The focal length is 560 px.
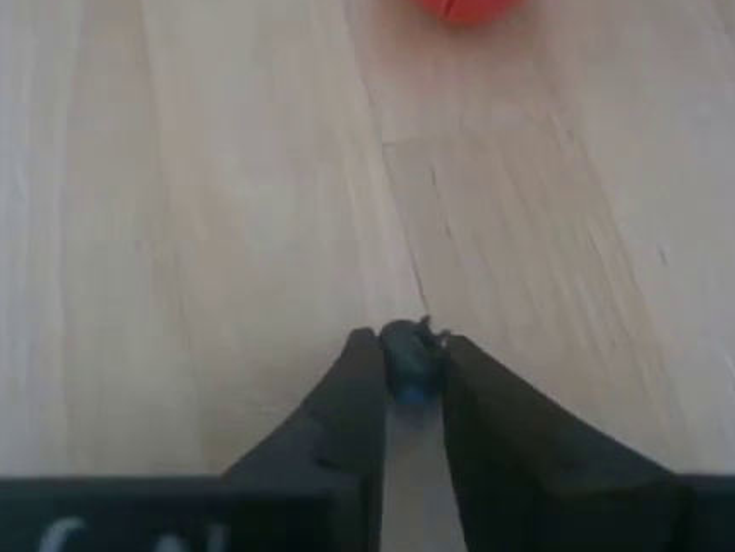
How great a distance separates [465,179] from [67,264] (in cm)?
7.8

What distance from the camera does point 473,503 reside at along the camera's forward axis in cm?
8.3

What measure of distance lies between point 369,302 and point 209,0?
0.239 ft

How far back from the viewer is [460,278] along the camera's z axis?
0.108 metres

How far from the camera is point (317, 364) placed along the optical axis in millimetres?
102

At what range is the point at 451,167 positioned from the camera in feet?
0.374

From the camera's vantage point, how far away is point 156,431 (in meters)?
0.097

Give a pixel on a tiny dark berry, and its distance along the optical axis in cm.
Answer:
(410, 364), 9.7 cm

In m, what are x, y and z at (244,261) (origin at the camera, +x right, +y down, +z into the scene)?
(-0.023, -0.003, 0.105)

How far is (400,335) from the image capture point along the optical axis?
10.1 cm

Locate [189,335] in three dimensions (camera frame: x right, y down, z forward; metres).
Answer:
(-0.032, 0.011, 0.101)

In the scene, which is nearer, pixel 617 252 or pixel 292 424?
pixel 292 424

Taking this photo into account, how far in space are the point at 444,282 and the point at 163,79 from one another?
0.228ft

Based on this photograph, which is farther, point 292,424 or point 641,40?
point 641,40

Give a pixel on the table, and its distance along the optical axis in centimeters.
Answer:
[163,223], 10.5 centimeters

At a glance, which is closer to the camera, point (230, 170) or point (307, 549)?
point (307, 549)

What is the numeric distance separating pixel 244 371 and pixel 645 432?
0.076 m

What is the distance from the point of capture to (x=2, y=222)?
0.336 feet

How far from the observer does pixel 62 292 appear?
0.329 ft
